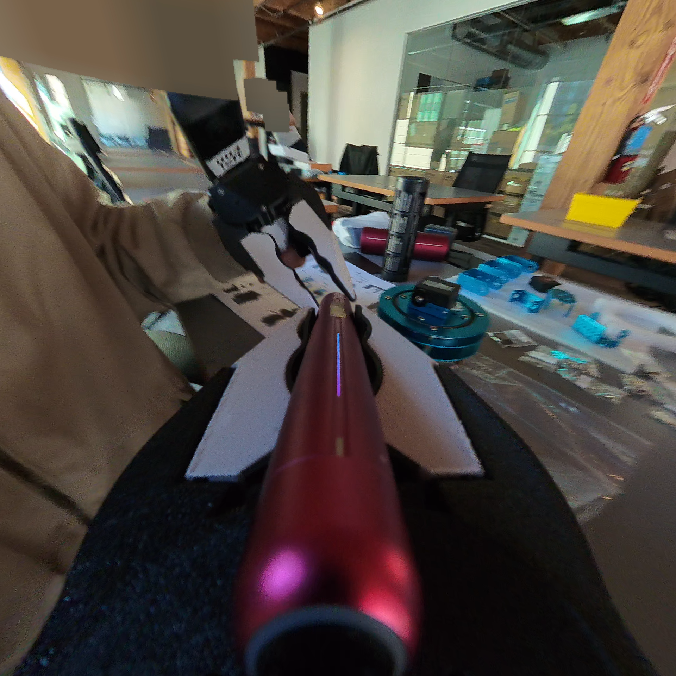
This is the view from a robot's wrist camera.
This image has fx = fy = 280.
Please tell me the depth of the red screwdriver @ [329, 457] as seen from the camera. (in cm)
5.2 cm
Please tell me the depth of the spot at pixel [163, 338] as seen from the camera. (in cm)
40.0 cm
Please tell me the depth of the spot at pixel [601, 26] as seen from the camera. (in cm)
303.9 cm
